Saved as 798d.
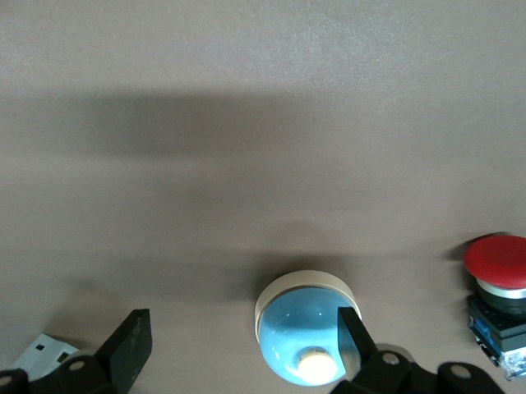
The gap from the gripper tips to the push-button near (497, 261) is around 5.1 inches.
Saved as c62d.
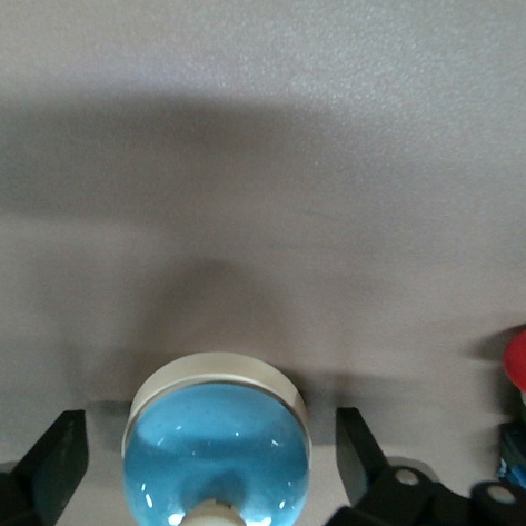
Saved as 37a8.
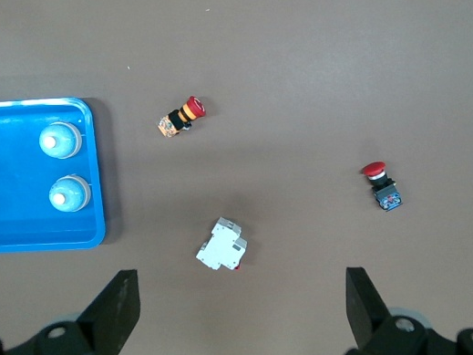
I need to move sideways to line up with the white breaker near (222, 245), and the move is 2.3 inches to the left.
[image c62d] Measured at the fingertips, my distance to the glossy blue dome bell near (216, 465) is 2.0 inches.
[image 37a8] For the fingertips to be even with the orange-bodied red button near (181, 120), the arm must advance 16.8 inches.
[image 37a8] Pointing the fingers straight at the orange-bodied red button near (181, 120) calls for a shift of 4.8 inches to the left and 2.1 inches up.
